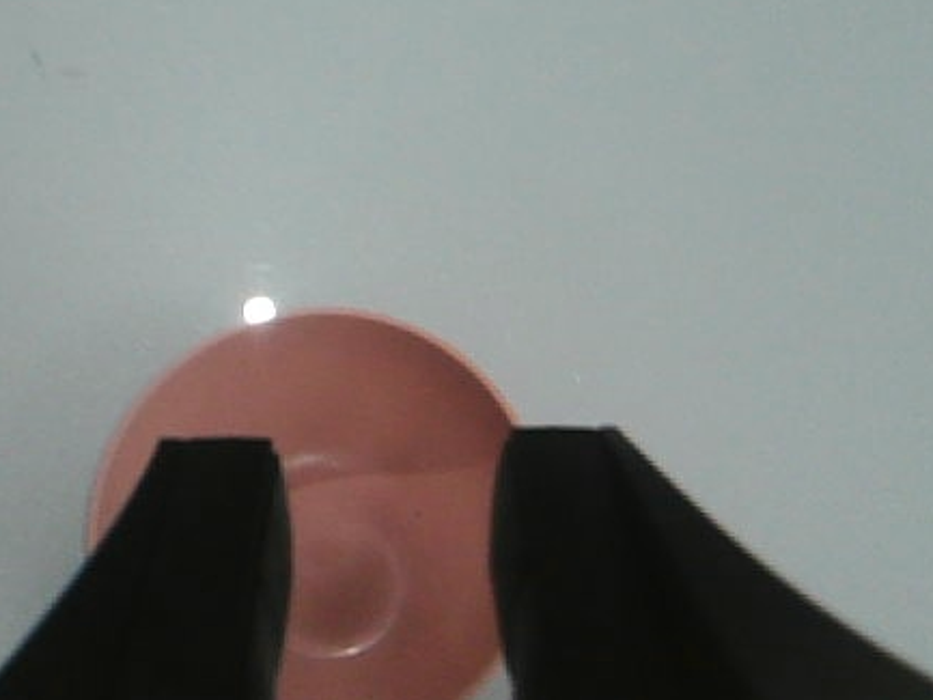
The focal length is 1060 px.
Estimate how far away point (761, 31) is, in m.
0.506
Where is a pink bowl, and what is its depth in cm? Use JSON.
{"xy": [384, 425], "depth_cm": 37.4}
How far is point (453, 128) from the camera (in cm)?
47.7
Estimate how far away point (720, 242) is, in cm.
43.6
